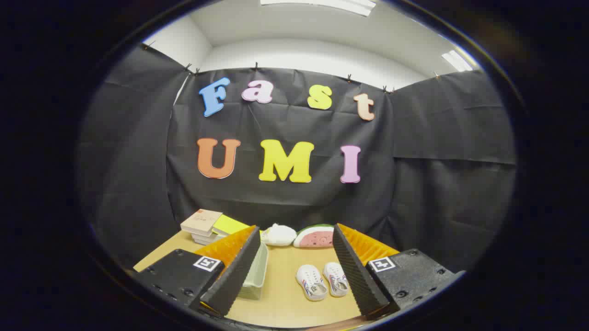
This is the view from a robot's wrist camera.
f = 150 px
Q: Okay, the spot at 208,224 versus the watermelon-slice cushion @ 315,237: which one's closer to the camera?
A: The spot at 208,224, it seems.
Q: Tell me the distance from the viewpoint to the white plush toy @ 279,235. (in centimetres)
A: 68.5 centimetres, roughly.
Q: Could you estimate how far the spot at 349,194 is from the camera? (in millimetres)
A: 1025 millimetres, roughly.
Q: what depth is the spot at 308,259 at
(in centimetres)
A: The depth is 57.0 centimetres.
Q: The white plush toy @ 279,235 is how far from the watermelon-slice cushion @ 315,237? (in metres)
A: The distance is about 0.192 metres.
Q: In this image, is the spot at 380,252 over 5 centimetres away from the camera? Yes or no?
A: Yes
